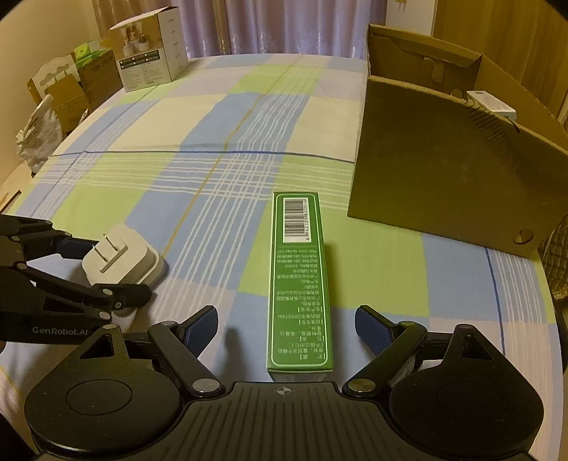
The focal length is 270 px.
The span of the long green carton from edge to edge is 2.6 centimetres.
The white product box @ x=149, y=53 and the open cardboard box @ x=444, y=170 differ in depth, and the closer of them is the open cardboard box.
